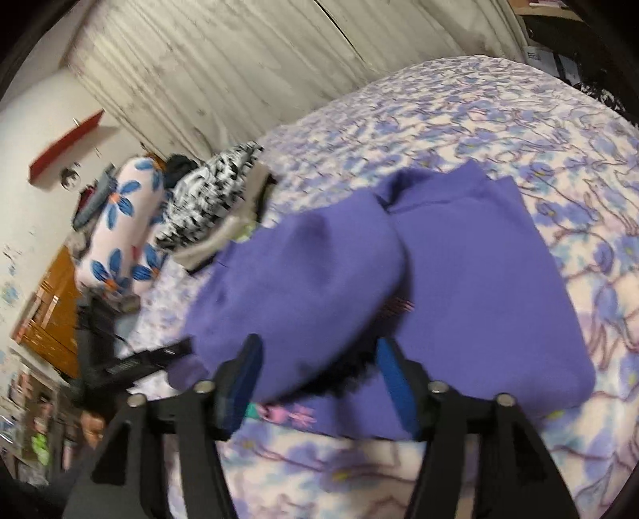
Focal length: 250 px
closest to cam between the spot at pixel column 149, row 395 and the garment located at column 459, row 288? garment located at column 459, row 288
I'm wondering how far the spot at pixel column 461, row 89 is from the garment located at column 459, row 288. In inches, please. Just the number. 23.3
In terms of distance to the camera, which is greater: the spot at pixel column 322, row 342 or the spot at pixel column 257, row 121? spot at pixel column 257, row 121
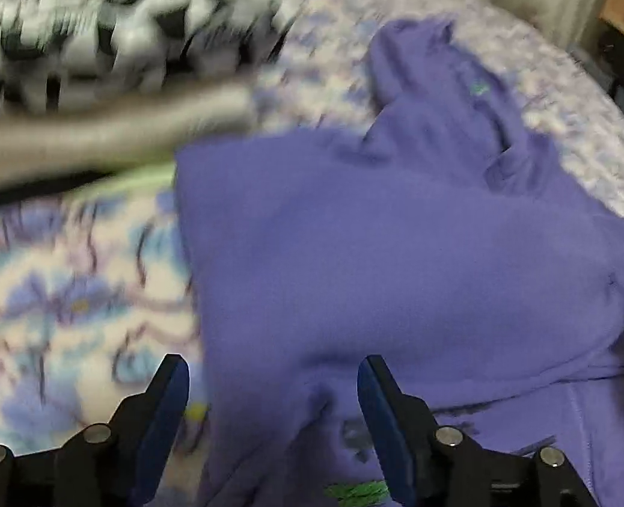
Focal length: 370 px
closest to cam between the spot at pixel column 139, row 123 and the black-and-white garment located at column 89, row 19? black-and-white garment located at column 89, row 19
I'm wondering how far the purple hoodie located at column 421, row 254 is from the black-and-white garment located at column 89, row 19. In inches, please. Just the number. 9.4
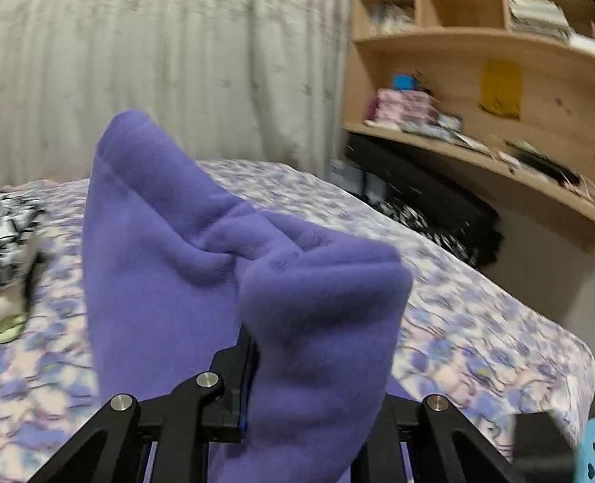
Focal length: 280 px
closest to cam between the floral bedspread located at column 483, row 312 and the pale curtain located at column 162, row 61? floral bedspread
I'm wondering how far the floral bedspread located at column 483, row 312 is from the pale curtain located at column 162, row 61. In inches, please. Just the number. 56.2
